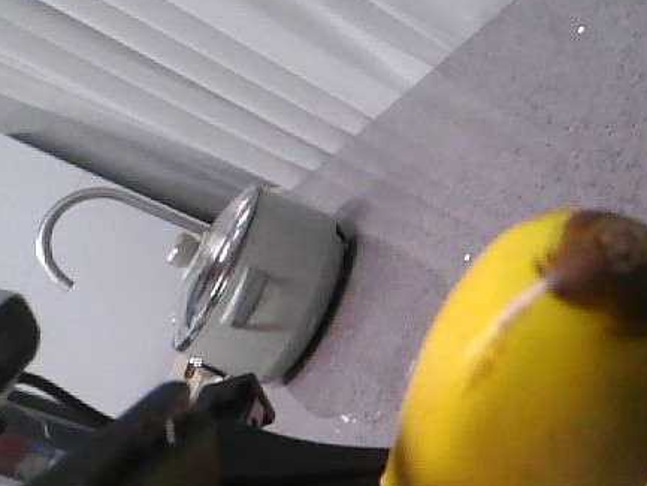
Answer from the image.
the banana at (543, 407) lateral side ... right
